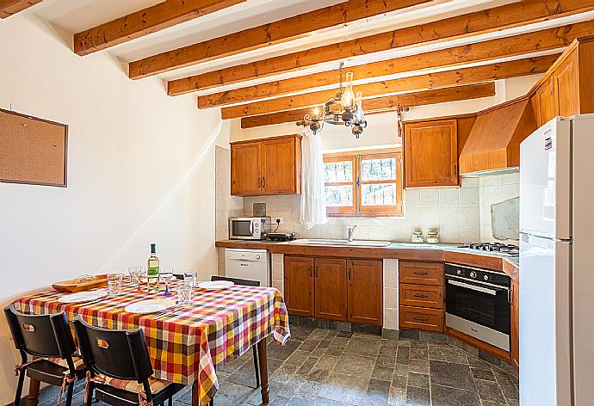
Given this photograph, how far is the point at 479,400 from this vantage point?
2.41m

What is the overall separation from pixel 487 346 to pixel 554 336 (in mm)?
1859

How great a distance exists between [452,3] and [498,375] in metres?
2.78

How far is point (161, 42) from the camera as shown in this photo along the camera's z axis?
2.96 metres

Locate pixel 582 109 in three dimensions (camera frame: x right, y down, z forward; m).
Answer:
(1.73, -0.57, 2.12)

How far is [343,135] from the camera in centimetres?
452

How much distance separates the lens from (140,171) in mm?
3348

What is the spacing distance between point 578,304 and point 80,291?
2744 millimetres

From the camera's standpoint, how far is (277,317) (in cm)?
234

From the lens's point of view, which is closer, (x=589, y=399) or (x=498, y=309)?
(x=589, y=399)

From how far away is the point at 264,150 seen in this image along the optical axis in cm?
466

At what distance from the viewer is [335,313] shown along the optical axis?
389 cm

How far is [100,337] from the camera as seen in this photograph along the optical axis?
158 centimetres

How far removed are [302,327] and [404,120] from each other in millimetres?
2629

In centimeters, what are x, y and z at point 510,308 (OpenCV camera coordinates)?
(171, 84, 281)

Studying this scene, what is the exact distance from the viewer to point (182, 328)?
1.63 metres

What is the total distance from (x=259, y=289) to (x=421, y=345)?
196 cm

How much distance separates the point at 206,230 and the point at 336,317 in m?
1.87

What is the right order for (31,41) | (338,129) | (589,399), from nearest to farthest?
(589,399) < (31,41) < (338,129)

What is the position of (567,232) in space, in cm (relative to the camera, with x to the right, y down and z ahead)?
(104, 11, 135)

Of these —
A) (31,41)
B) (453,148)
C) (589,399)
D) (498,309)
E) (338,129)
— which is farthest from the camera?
(338,129)

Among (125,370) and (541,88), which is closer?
(125,370)

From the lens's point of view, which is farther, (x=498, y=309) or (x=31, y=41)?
(x=498, y=309)
